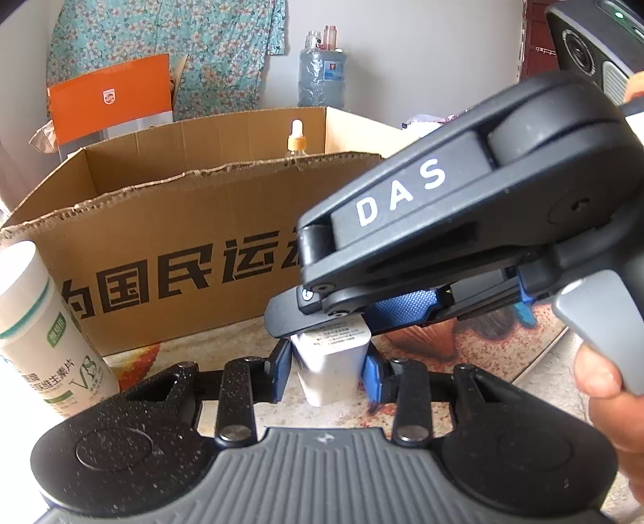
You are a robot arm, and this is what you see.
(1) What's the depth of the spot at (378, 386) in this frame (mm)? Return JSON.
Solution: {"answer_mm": 106}
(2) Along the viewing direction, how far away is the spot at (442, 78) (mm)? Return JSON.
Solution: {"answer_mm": 1833}
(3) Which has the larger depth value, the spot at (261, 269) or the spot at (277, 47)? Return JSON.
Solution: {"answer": "spot at (277, 47)"}
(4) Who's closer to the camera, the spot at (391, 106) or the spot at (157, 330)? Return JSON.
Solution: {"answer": "spot at (157, 330)"}
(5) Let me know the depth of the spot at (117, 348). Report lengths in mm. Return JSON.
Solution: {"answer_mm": 173}
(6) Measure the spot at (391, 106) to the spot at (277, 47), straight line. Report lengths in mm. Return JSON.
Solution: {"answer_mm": 907}
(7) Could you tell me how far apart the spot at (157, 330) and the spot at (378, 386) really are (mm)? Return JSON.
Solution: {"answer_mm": 154}
